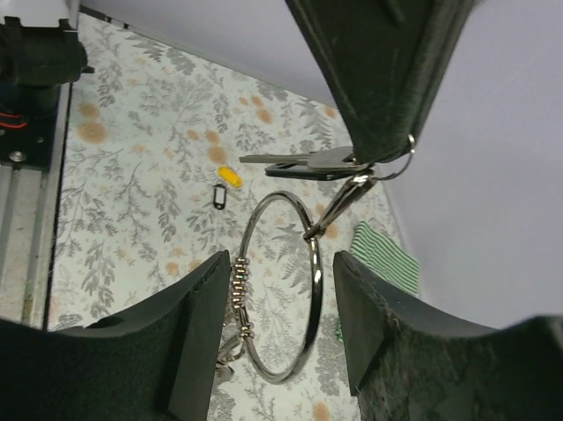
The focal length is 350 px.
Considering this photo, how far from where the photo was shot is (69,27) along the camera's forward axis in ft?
1.22

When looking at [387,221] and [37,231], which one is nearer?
[37,231]

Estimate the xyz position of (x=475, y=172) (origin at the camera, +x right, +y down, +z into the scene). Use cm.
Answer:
(41.6, -8.2, 73.7)

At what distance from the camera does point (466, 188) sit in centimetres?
75.0

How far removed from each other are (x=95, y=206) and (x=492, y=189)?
727 millimetres

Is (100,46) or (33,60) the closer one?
(33,60)

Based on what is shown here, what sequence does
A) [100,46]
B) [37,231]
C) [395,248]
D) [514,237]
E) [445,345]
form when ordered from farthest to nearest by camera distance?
[395,248] > [514,237] > [100,46] > [37,231] > [445,345]

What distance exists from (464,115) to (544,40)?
185mm

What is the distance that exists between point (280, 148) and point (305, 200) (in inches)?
4.94

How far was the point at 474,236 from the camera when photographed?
2.378 ft

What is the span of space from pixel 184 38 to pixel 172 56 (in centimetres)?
7.9

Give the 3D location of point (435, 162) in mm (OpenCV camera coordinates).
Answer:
(365, -113, 815)

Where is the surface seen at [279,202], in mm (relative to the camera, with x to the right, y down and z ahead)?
(-3, -15, 660)

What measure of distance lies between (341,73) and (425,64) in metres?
0.02

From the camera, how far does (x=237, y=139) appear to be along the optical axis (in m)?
0.67

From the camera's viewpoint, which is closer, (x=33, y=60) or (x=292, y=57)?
(x=33, y=60)

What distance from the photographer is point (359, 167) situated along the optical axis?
10.5cm

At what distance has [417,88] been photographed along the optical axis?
90 millimetres

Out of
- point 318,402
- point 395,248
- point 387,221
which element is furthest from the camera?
point 387,221

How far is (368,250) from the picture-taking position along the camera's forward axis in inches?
28.53

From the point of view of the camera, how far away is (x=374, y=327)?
72 millimetres

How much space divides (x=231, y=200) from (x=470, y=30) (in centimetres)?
67.3

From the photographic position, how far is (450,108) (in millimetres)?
799
